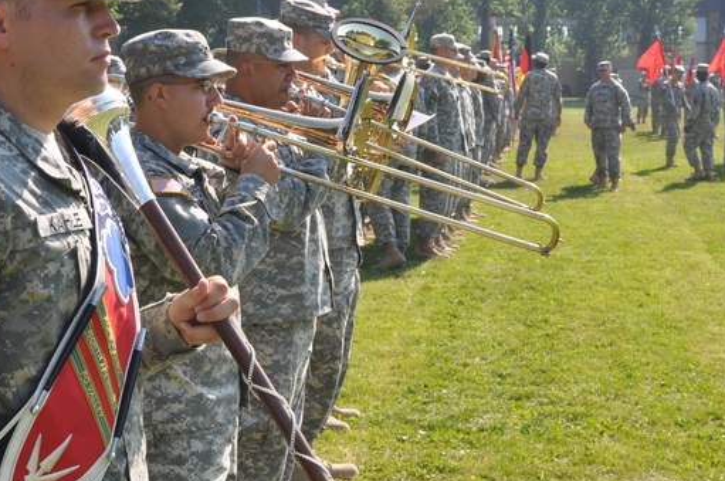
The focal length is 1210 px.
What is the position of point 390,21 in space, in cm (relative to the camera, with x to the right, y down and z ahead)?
(131, -1010, 5565)

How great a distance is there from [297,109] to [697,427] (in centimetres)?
405

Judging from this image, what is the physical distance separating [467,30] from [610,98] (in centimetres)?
3663

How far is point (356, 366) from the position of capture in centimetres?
991

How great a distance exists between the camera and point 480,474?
7.45 metres

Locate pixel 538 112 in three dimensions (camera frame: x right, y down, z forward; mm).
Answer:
(3342, -2434, 23134)

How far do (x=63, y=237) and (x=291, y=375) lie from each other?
311 centimetres

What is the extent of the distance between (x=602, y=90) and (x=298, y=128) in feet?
58.5

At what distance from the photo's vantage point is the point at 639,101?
49.2m

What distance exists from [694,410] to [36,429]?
7.31 meters

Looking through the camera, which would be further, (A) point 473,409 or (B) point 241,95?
(A) point 473,409

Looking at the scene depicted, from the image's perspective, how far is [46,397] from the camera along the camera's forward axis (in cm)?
227

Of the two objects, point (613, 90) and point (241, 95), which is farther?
point (613, 90)

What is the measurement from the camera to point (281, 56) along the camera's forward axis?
5315 millimetres

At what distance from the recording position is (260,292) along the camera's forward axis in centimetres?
535

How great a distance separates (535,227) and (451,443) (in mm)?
9192

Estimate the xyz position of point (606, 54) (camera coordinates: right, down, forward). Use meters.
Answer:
(12.58, -9.60, 62.73)

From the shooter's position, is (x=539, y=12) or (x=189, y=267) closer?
(x=189, y=267)

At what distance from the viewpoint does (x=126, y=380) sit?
98.7 inches

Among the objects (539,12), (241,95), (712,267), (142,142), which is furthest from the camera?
(539,12)

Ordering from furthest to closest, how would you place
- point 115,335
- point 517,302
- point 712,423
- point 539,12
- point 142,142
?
point 539,12
point 517,302
point 712,423
point 142,142
point 115,335

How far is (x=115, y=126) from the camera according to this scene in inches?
121

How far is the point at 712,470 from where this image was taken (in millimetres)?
7614
